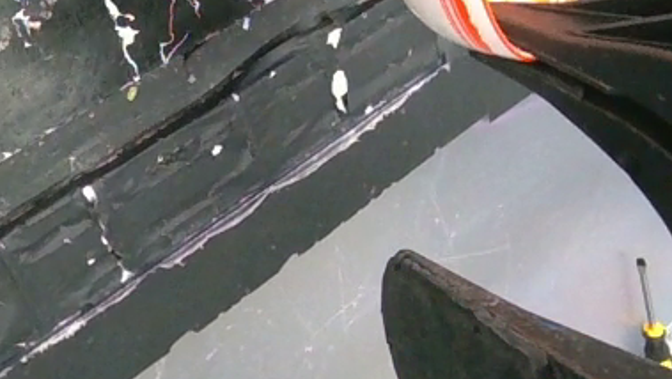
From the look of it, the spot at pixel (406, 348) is 14.0 centimetres from the camera.
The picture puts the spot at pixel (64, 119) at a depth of 34.5 centimetres.
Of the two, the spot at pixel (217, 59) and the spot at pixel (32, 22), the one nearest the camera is the spot at pixel (32, 22).
